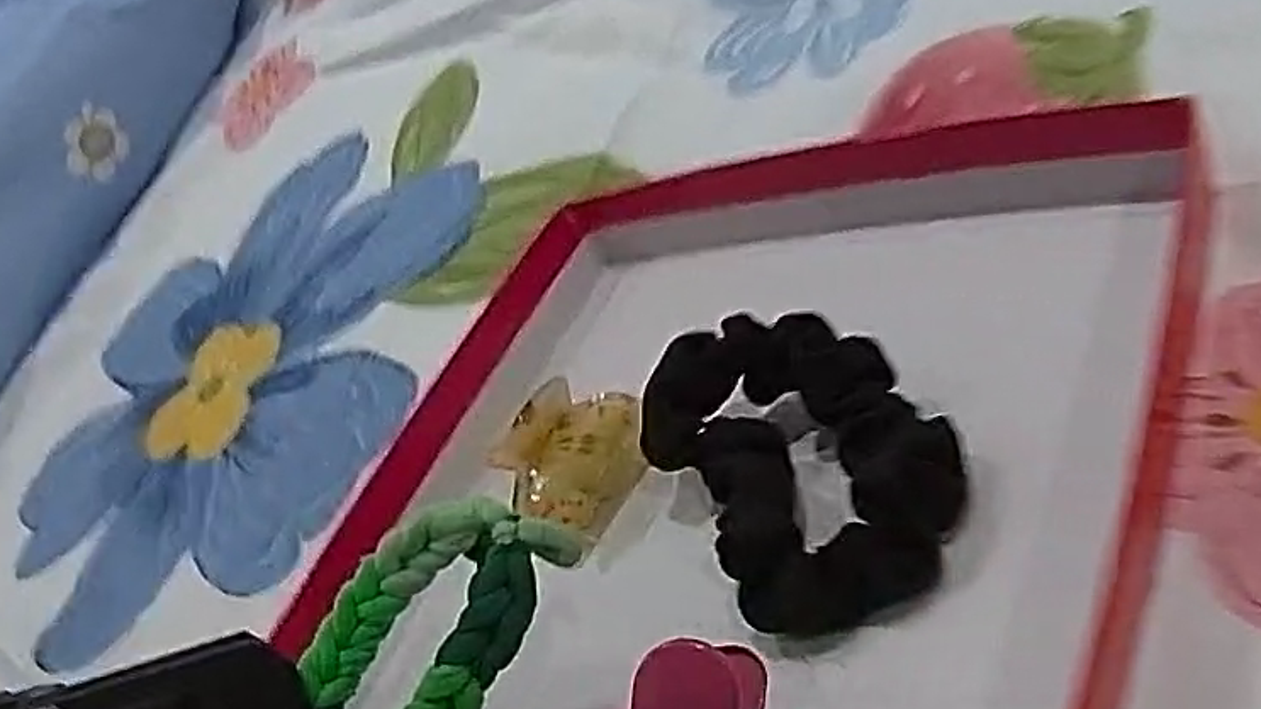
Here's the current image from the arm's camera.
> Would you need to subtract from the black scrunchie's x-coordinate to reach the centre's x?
Yes
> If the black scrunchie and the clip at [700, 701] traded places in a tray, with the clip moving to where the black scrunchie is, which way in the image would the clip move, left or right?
Right
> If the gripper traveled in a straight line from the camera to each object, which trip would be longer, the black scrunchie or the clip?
The black scrunchie
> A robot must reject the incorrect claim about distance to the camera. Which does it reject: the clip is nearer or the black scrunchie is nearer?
The black scrunchie is nearer
